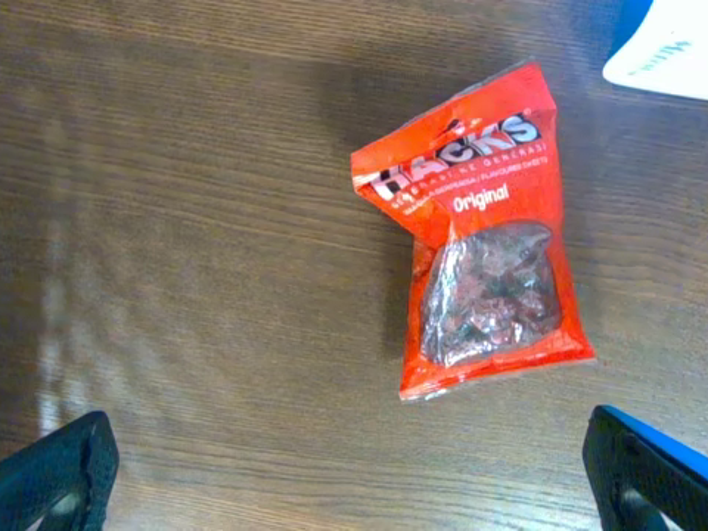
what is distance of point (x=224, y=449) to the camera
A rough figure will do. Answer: around 31 centimetres
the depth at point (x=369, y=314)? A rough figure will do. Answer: around 29 centimetres
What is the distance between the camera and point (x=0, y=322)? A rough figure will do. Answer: around 30 centimetres
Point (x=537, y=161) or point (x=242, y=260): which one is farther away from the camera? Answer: point (x=242, y=260)
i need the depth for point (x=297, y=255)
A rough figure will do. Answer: around 29 centimetres
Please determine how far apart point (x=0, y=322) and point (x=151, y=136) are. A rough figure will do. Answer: around 16 centimetres
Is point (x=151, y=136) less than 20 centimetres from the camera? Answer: no
